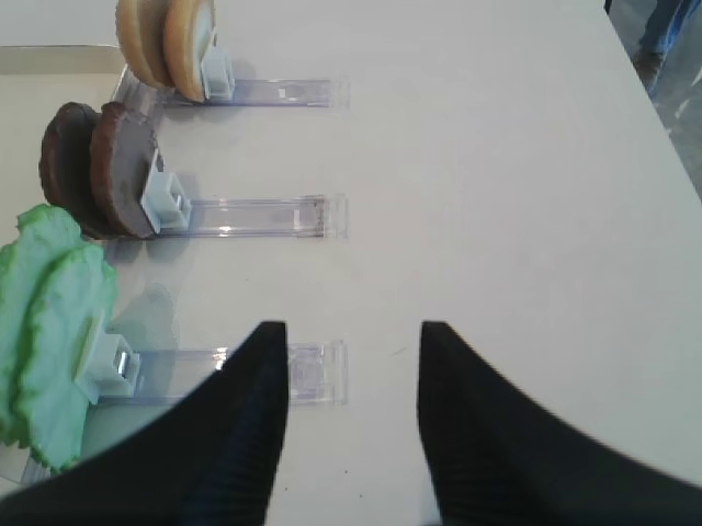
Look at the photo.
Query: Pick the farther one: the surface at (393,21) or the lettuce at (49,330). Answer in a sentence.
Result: The surface at (393,21) is the more distant one.
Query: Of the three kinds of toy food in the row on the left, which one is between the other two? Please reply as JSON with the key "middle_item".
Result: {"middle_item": "brown patties"}
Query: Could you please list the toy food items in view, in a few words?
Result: Buns, brown patties and green lettuce
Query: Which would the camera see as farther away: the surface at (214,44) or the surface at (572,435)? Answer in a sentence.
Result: The surface at (214,44) lies farther out.
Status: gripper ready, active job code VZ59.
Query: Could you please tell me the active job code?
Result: The active job code is VZ59.
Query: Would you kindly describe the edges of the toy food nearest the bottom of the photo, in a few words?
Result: Wavy and ruffled
